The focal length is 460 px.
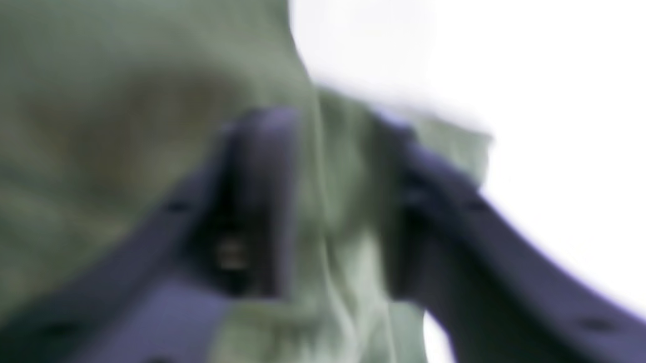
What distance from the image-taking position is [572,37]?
22.3 cm

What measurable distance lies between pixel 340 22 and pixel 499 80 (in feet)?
0.272

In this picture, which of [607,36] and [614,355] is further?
[607,36]

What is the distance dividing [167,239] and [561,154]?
21.7 centimetres

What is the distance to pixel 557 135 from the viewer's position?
0.229m

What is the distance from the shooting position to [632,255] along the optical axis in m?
0.256

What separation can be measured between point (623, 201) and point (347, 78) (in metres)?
0.172

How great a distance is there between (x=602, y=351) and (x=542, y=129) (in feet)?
0.645

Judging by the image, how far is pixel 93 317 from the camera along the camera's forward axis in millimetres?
59

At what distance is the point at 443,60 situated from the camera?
0.674ft

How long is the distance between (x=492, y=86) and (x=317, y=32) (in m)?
0.089

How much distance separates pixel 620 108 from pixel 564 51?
49mm

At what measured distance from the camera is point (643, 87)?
0.789 feet

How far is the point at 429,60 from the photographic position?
0.203 meters

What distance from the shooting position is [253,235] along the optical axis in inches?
3.68

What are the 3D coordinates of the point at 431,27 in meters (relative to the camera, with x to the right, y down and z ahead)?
(0.049, -0.069, 0.201)

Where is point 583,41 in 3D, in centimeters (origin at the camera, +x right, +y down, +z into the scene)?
(13.1, -7.1, 22.5)

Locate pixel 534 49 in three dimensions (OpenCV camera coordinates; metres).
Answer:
(0.103, -0.064, 0.218)

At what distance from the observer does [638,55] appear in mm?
236
